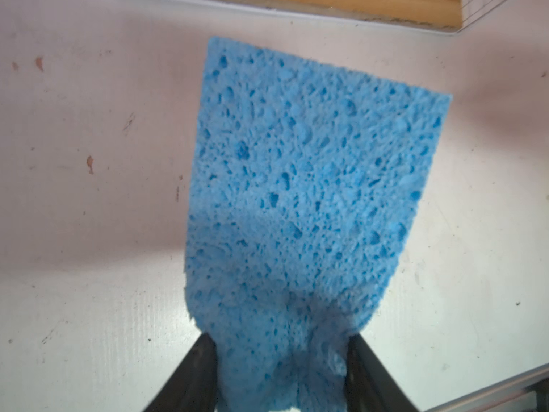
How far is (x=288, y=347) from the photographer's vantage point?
3.38 inches

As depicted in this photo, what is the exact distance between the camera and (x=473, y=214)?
25.2 centimetres

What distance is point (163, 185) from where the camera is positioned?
174 millimetres

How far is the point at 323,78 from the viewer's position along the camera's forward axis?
7.0 centimetres

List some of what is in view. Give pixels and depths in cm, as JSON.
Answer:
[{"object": "blue sponge", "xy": [305, 191], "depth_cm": 7.6}]

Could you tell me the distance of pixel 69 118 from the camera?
0.518 feet

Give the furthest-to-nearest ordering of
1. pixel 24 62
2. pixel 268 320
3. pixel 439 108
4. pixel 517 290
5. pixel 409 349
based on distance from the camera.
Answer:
pixel 517 290 → pixel 409 349 → pixel 24 62 → pixel 268 320 → pixel 439 108

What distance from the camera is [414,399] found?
239 millimetres

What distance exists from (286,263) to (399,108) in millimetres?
54

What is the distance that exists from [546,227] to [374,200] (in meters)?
0.362

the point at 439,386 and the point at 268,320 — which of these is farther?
the point at 439,386

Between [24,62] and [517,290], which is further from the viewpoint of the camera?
[517,290]

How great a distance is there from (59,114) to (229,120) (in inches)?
5.99

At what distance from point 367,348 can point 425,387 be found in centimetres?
23.8

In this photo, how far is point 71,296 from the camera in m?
0.162

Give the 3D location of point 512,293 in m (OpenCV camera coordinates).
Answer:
(0.268, 0.092, 0.270)

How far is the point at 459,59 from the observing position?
9.45 inches

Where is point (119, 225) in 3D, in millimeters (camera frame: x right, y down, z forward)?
(-105, 12, 168)
